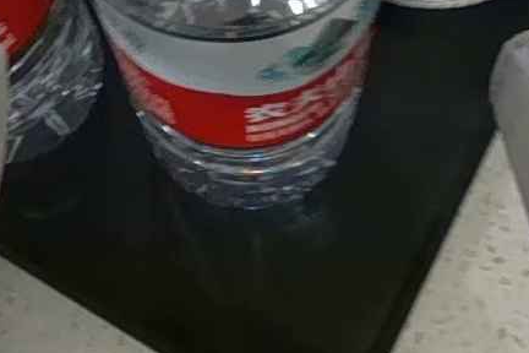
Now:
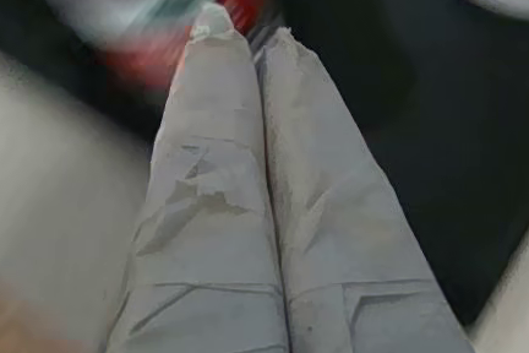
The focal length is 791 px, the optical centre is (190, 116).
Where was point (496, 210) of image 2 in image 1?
[368, 263]
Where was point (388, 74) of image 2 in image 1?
hidden
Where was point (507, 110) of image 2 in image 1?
[380, 131]
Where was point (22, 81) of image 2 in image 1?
out of view
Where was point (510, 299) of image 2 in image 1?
out of view
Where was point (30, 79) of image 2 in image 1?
out of view
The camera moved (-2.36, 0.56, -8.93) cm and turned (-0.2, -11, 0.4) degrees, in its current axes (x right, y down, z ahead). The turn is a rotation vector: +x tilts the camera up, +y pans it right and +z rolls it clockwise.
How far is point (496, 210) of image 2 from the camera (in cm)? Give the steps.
In image 1: (368, 263)
Lens distortion: small
With the camera's turn undone = (368, 263) rotated by (0.2, 11, -0.4) degrees = (538, 268)
Disparity in y = 268 - 210 = 58 px
Pixels from centre = 268 - 116 = 152 px
Depth = (focal length * move down - pixels from centre * move ahead) / disparity = (791 * 0.56 - 152 * (-8.93)) / 58 = (442.96 - (-1357.36)) / 58 = 1800.32 / 58 = 31.0 cm
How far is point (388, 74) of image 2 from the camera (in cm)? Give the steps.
In image 1: hidden, so can't triangulate
Depth ≈ 34.8 cm
